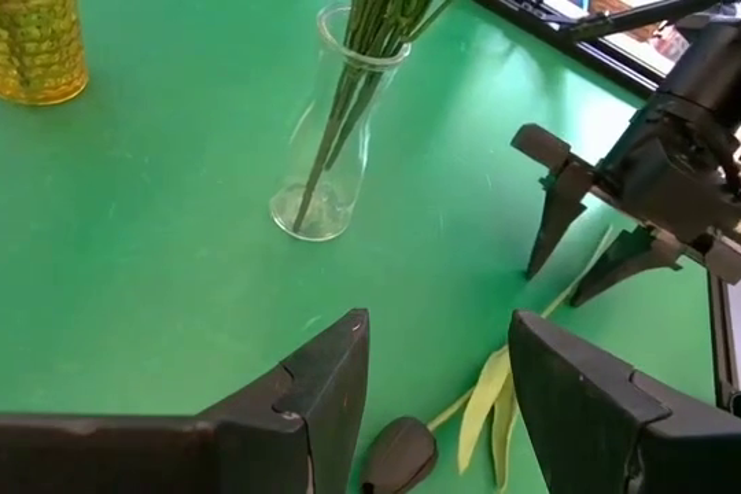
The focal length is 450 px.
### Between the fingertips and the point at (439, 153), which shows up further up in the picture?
The point at (439, 153).

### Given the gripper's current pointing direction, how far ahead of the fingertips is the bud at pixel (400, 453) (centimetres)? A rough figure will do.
Approximately 9 centimetres.

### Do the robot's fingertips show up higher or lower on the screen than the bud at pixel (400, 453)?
Higher.

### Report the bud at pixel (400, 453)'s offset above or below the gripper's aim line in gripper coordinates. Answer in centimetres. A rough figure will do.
13 centimetres down.

